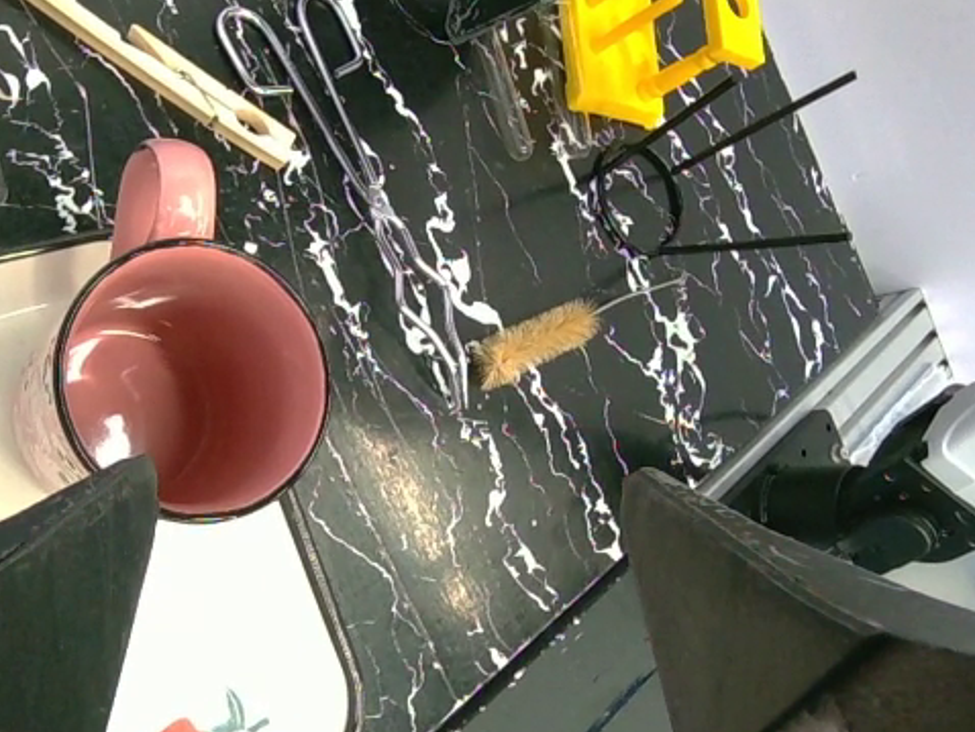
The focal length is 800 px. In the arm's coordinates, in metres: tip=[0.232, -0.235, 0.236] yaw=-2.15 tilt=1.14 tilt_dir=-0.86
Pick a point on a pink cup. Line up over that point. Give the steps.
Pink cup: pixel (186, 372)
Going straight down, the gripper lands at: (206, 500)
Offset right in the image ≈ 0.019 m, after correcting for the viewing angle (in raw pixels, the point is left of the landing spot)
Offset up in the image ≈ 0.058 m
Image right, in the arm's axes = (cos(yaw), sin(yaw)) = (cos(-2.15), sin(-2.15)) = (-0.547, -0.837)
Image up, in the arm's axes = (-sin(yaw), cos(yaw)) = (0.837, -0.547)
Move = offset right × image right + offset up × image up = 0.019 × (-0.547, -0.837) + 0.058 × (0.837, -0.547) = (0.038, -0.048) m
New position = tip + move = (0.232, -0.235) + (0.038, -0.048) = (0.270, -0.283) m
Distance to move = √(0.038² + (-0.048)²) = 0.061 m
Lined up before moving (within 0.02 m)? 0.061 ≥ 0.02, so no
